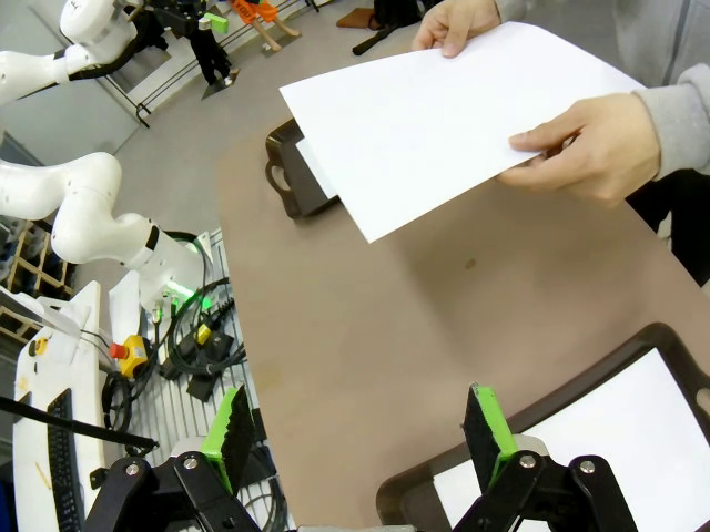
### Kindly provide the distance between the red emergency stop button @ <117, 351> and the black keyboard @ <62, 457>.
That's roughly 14.2 inches.

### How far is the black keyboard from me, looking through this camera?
The black keyboard sits about 30.0 inches away.

